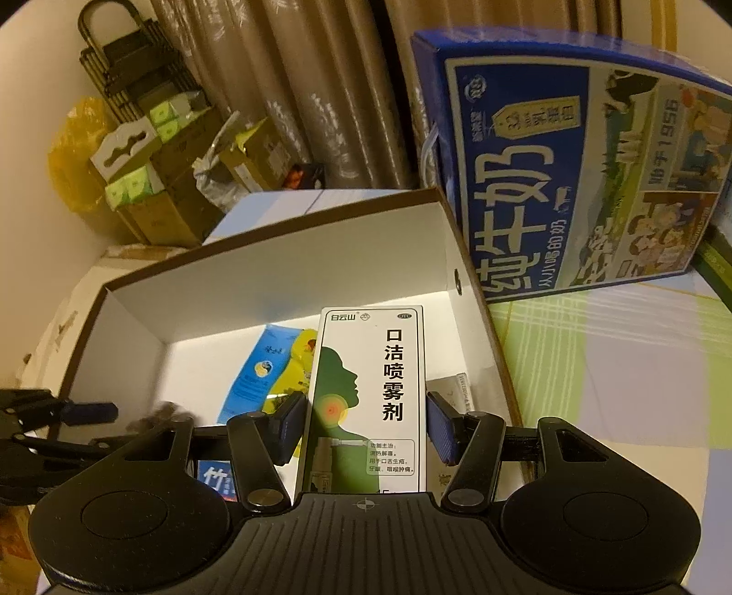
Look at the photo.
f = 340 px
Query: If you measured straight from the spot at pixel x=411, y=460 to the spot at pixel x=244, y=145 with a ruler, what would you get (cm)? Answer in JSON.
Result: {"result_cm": 94.3}
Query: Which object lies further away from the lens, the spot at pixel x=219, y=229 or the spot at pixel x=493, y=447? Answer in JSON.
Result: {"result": "spot at pixel x=219, y=229"}
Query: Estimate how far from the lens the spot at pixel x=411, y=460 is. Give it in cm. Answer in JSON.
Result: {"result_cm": 12.2}
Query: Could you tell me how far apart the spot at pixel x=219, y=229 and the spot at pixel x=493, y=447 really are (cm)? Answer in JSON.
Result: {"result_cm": 52.8}
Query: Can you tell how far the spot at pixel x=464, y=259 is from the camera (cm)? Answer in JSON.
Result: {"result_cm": 19.9}
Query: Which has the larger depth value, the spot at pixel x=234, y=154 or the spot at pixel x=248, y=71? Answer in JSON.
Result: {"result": "spot at pixel x=248, y=71"}
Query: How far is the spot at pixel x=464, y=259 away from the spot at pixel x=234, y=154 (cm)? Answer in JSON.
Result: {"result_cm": 89.3}
